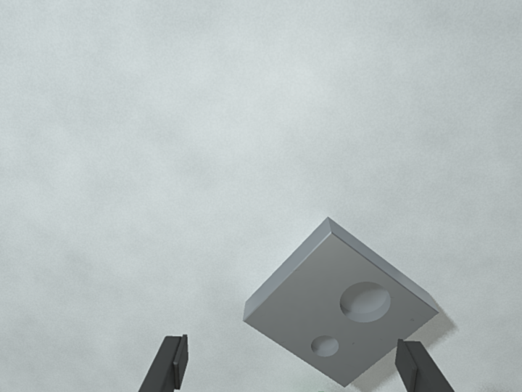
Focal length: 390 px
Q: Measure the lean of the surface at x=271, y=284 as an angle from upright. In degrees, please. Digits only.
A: 0
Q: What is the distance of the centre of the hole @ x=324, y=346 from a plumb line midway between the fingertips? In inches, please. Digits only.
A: 1.9
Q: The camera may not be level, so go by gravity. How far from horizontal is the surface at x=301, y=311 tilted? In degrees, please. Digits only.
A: 0
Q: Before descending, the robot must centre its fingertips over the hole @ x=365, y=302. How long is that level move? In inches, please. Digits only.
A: 1.5
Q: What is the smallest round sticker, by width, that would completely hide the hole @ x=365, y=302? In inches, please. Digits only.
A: 0.9
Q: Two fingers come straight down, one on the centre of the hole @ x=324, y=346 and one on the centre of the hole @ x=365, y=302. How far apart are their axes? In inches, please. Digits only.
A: 1.3
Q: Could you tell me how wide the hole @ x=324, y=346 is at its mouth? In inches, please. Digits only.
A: 0.5
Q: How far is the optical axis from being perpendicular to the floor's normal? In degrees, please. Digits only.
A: 67
